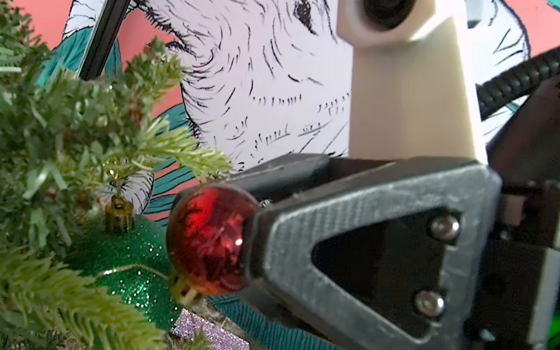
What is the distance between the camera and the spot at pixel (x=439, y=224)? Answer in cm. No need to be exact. Around 12 centimeters
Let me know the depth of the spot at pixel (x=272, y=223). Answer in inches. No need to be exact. Around 4 inches
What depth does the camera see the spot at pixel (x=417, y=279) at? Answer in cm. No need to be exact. Around 12 centimeters
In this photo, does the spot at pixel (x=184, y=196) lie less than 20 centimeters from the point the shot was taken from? Yep
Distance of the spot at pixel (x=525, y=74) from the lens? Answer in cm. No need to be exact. Around 20 centimeters
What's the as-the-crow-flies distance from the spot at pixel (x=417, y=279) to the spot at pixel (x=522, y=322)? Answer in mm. Around 30 millimeters
